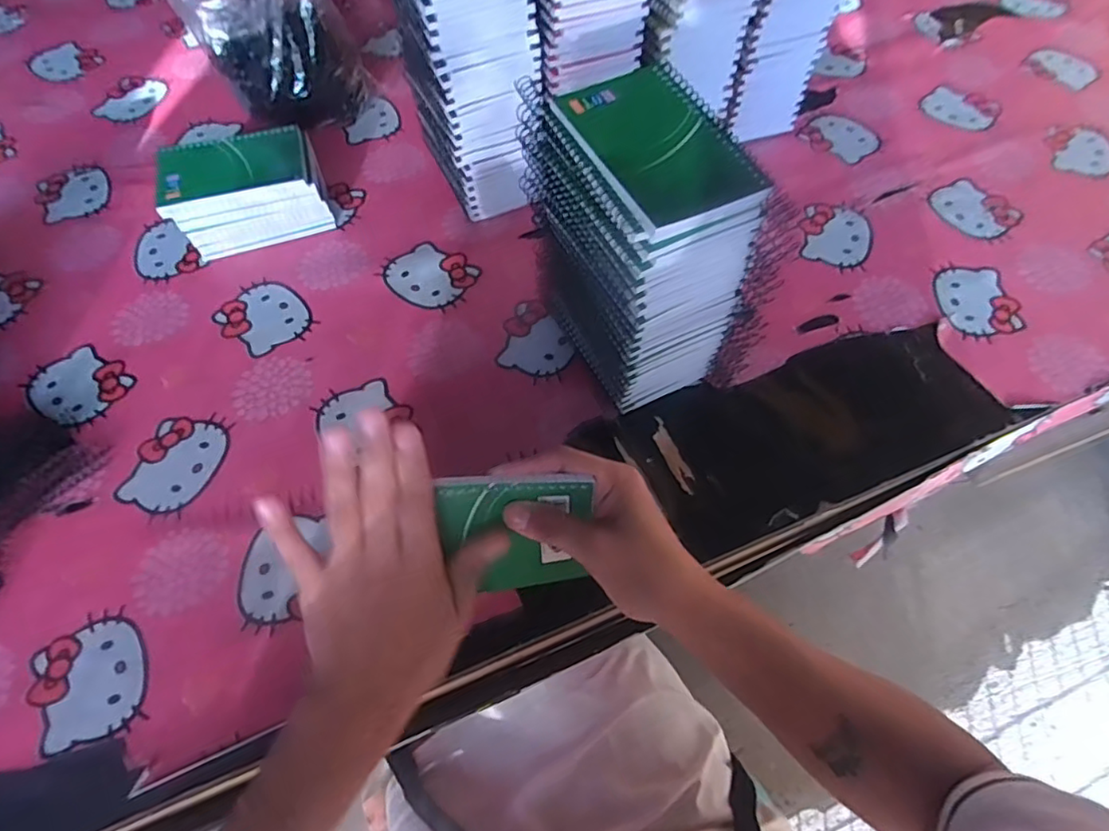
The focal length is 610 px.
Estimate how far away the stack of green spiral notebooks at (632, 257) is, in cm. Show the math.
Edge pixels: (646, 66), (646, 404)
Actual size: about 25.1 cm
Size in pixels = 404 - 66 = 338 px
Distance = focal length * actual size / size in pixels = 610 * 25.1 / 338 = 45.3 cm
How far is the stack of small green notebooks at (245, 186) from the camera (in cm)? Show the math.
Edge pixels: (157, 212), (319, 171)
Actual size: about 16.4 cm
Size in pixels = sqrt((319 - 157)^2 + (212 - 171)^2) = 167 px
Distance = focal length * actual size / size in pixels = 610 * 16.4 / 167 = 59.9 cm
